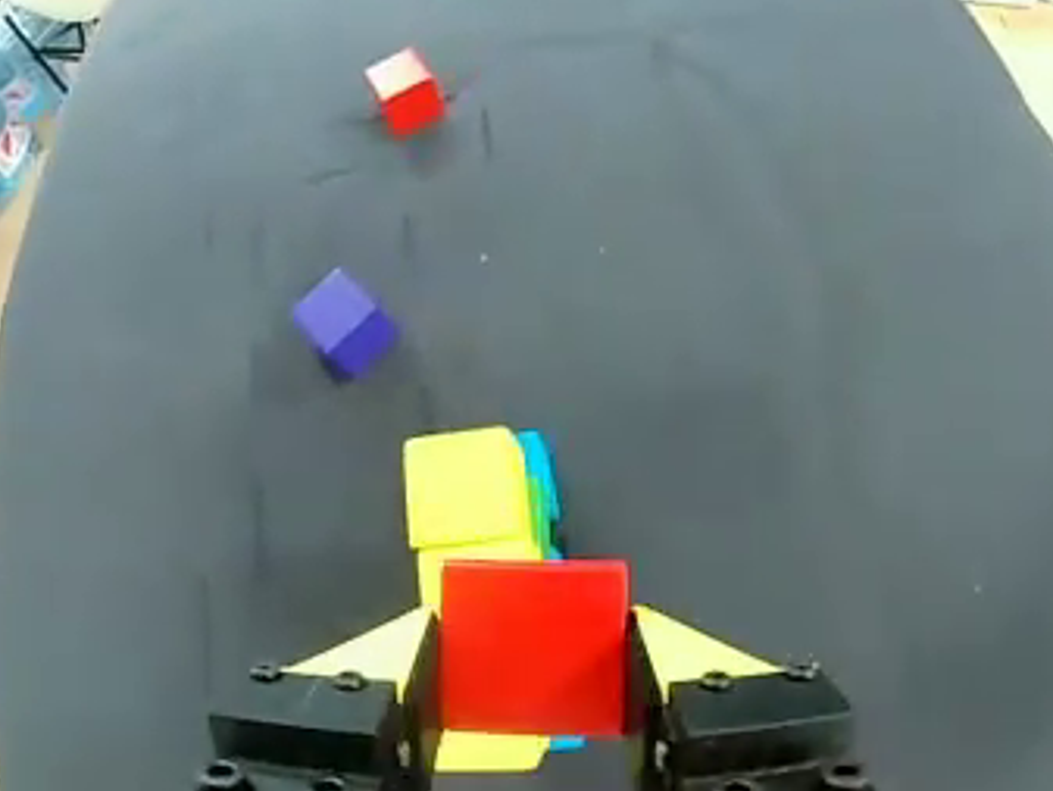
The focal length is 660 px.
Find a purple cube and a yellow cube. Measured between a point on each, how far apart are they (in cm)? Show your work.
Purple cube: at (335, 314), depth ≈ 26.9 cm
Yellow cube: at (460, 476), depth ≈ 17.7 cm
Difference in the image plane ≈ 8.2 cm
Depth difference = 26.9 - 17.7 = 9.2 cm
Distance = sqrt(difference in the image plane^2 + depth difference^2) = sqrt(8.2^2 + 9.2^2) = 12.3 cm
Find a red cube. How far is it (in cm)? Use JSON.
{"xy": [532, 633], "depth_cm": 10.2}
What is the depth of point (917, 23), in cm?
33.2
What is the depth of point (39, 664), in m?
0.256
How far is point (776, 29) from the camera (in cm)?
33.8
